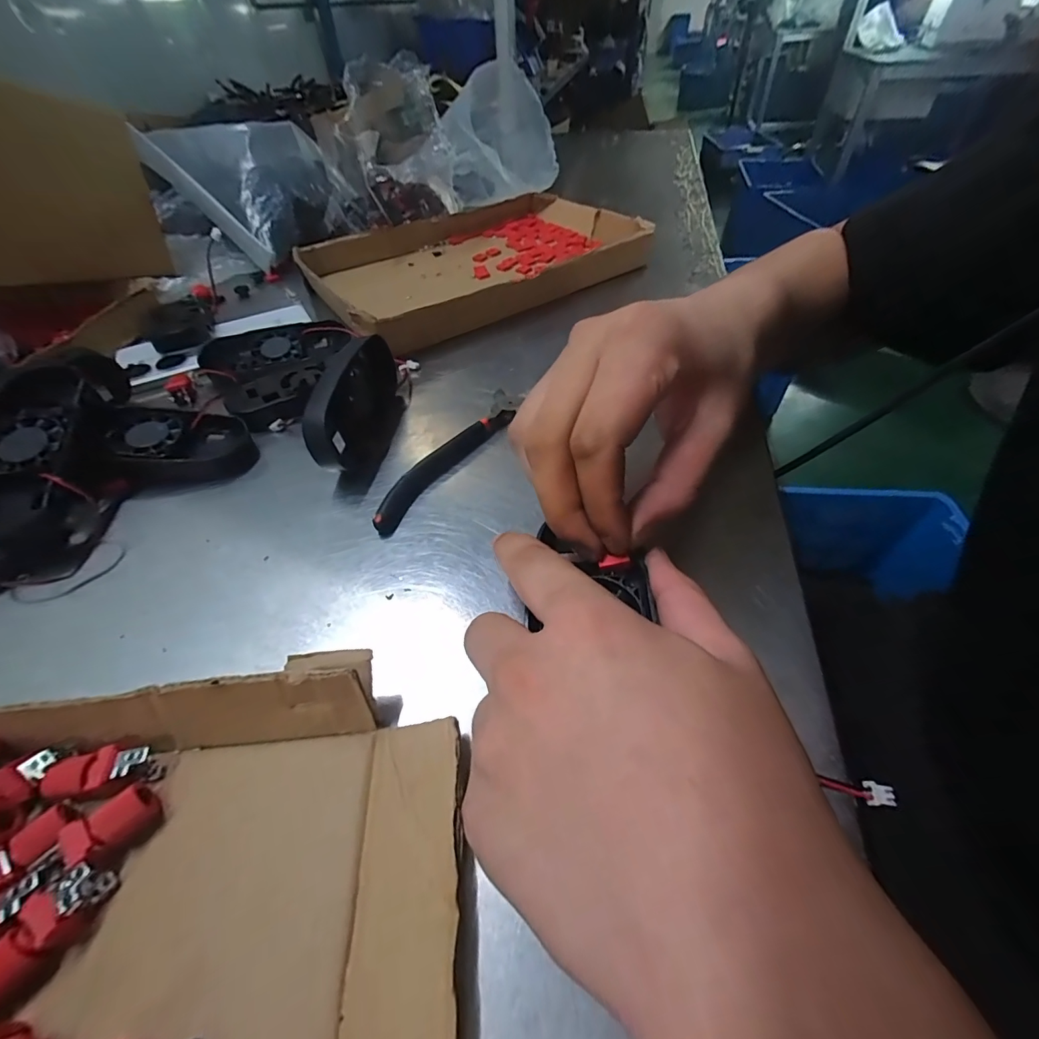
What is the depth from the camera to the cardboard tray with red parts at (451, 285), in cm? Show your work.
Opposite edges: (327, 308), (655, 228)
True size parallel to the image plane ≈ 35.4 cm
Apparent size = √((655 - 327)² + (308 - 228)²) = 338 px
Focal length ≈ 460 px
Distance from the camera = focal length × true size / apparent size = 460 × 35.4 / 338 = 48.2 cm
